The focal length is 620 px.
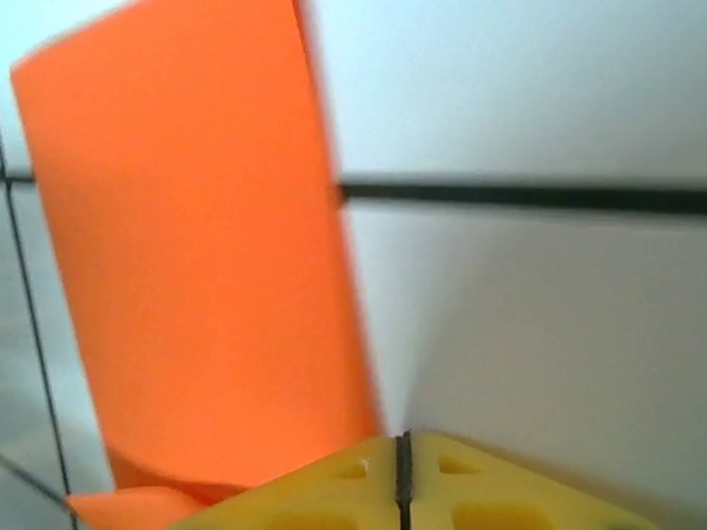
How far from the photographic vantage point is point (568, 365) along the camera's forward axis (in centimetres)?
7.5

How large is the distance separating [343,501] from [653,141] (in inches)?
2.06

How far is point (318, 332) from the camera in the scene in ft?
0.336

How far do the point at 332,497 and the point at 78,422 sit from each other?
0.126 meters

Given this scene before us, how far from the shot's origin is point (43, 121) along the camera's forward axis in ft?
0.482

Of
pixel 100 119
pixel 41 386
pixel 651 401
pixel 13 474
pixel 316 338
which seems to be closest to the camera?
pixel 651 401

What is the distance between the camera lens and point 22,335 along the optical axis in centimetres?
18.7

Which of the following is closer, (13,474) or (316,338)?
(316,338)

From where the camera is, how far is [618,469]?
7.4 cm

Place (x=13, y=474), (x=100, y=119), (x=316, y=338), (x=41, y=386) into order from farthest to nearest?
(x=13, y=474)
(x=41, y=386)
(x=100, y=119)
(x=316, y=338)

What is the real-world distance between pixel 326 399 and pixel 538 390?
0.039 meters

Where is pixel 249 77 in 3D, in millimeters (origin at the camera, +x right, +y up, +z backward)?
(-17, 30, -99)

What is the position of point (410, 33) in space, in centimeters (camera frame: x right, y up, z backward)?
(0.7, 3.0, -7.8)

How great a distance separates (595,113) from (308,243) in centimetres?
4.9

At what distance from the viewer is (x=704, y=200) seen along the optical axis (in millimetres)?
60

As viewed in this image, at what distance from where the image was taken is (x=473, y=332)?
0.083 metres

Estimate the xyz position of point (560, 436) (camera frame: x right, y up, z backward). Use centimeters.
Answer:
(2.6, -2.2, -7.8)

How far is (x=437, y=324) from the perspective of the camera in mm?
86

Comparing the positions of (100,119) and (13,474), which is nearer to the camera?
(100,119)

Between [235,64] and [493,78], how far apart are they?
4.6 centimetres

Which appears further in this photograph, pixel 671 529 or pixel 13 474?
pixel 13 474

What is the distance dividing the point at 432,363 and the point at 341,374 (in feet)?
0.061

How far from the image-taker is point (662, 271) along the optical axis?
0.212 feet
